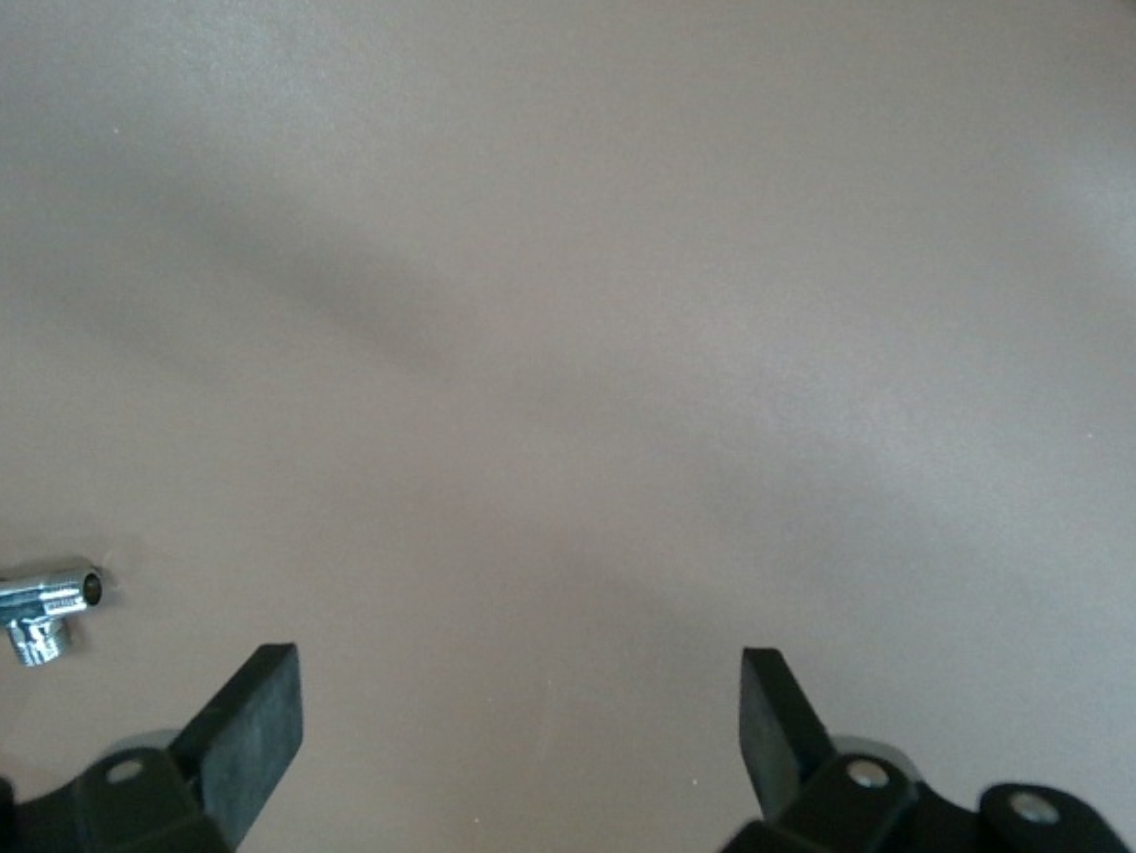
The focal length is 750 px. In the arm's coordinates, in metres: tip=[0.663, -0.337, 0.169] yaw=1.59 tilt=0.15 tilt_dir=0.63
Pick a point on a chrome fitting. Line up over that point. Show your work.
Chrome fitting: at (20, 607)
Going straight down, the gripper lands at: (510, 465)
Error right in the picture ≈ -0.209 m
Error up in the picture ≈ -0.051 m
Picture right, in the arm's axes = (cos(yaw), sin(yaw)) = (cos(1.59), sin(1.59)) = (-0.019, 1.000)
Picture up, in the arm's axes = (-sin(yaw), cos(yaw)) = (-1.000, -0.019)
Move = error right × picture right + error up × picture up = -0.209 × (-0.019, 1.000) + (-0.051) × (-1.000, -0.019) = (0.055, -0.208) m
Target = tip + move = (0.663, -0.337) + (0.055, -0.208) = (0.718, -0.545) m
Length of the move = √(0.055² + (-0.208)²) = 0.215 m
Lined up to begin with (within 0.02 m)? 0.215 ≥ 0.02, so no
